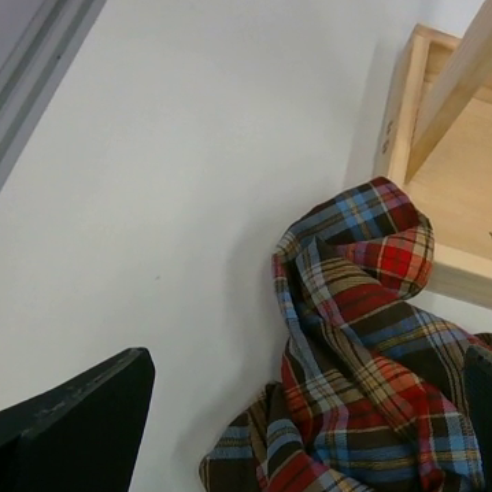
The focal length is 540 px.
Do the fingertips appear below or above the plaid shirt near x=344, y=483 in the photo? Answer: above
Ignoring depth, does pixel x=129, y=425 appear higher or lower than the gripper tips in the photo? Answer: lower
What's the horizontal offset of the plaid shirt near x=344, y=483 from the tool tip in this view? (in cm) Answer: right 2 cm
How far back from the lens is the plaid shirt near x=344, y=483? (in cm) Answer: about 29 cm
